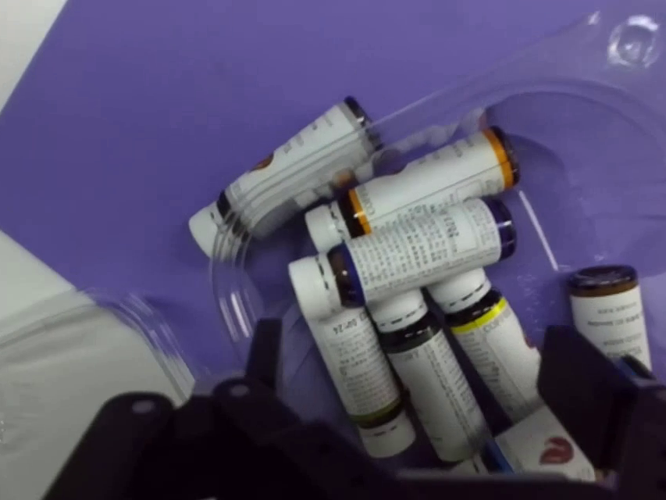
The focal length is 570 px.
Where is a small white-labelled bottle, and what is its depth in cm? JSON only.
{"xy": [412, 338], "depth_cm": 22.0}
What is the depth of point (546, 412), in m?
0.22
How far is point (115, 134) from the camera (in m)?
0.23
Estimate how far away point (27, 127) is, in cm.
23.6
